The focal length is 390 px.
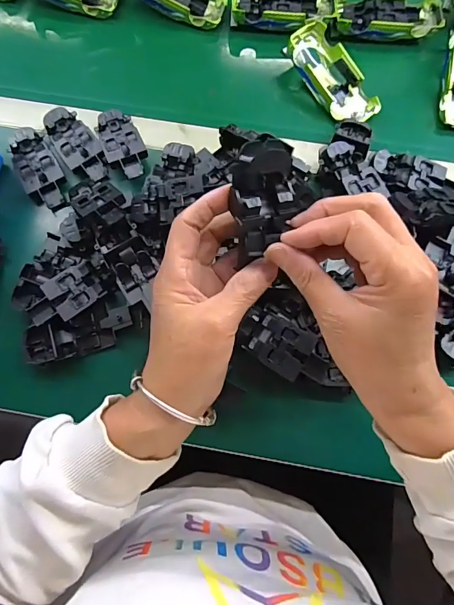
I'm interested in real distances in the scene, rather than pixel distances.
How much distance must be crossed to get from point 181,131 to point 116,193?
0.435ft

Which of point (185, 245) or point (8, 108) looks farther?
point (8, 108)

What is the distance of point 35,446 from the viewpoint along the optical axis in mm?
267

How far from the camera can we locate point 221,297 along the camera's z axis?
246 millimetres

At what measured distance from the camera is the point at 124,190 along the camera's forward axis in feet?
1.397

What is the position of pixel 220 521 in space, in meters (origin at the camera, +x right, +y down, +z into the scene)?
(-0.007, 0.193, 0.379)

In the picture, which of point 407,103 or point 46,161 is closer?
point 46,161

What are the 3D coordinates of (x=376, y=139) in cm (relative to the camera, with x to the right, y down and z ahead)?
(18.6, -20.6, 47.7)

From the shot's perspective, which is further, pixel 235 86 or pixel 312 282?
pixel 235 86

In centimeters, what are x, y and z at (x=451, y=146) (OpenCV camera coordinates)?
(26.9, -19.0, 46.5)

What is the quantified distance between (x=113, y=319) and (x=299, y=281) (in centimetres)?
21.0

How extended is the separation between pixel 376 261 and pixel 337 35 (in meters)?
0.419

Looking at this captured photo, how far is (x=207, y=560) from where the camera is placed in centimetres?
30.1

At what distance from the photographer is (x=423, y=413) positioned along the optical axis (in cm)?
23.9

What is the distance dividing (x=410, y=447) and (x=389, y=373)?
0.051 metres

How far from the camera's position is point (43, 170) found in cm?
39.8

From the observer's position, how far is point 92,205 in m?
0.358

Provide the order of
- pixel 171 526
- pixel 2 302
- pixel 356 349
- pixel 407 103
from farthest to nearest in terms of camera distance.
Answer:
1. pixel 407 103
2. pixel 2 302
3. pixel 171 526
4. pixel 356 349

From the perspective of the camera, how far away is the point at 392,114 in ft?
1.589

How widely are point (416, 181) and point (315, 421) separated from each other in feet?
0.886

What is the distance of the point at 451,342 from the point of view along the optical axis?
38.7 centimetres

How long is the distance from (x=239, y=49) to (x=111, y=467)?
50.9 centimetres

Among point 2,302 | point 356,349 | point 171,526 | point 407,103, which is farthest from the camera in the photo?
point 407,103
